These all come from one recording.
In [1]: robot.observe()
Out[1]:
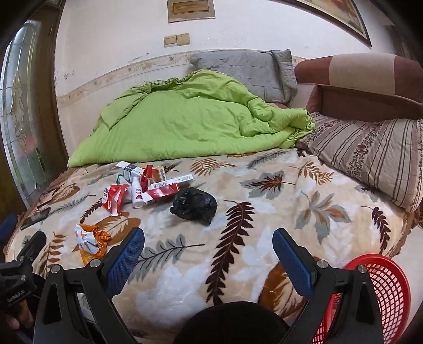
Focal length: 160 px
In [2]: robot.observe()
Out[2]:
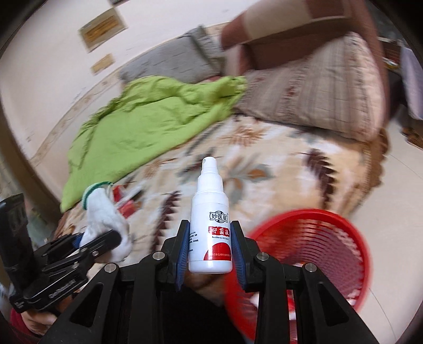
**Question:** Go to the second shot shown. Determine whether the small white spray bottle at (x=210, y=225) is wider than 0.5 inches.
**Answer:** yes

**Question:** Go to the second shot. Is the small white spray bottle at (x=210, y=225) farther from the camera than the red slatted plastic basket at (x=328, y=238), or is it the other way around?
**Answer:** the red slatted plastic basket

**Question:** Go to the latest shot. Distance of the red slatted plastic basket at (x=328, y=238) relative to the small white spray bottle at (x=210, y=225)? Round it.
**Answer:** about 9 inches

